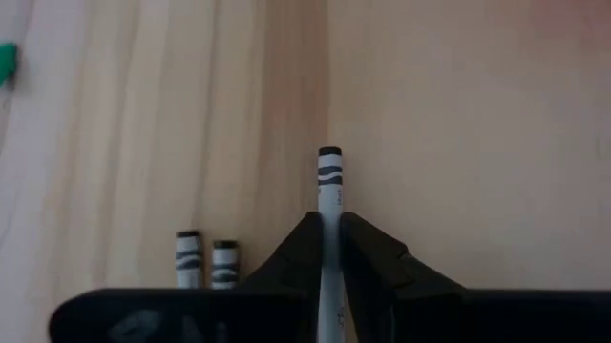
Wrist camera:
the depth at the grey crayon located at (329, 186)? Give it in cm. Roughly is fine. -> Roughly 10 centimeters from the viewpoint.
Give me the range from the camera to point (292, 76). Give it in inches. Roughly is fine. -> Roughly 5 inches.
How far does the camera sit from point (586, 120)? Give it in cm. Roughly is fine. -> It's 11 centimeters away.
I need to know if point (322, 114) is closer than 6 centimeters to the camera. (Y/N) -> N
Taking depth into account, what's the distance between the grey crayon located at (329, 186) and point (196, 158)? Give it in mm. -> It's about 58 millimeters.
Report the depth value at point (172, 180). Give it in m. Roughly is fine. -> That's 0.12 meters.
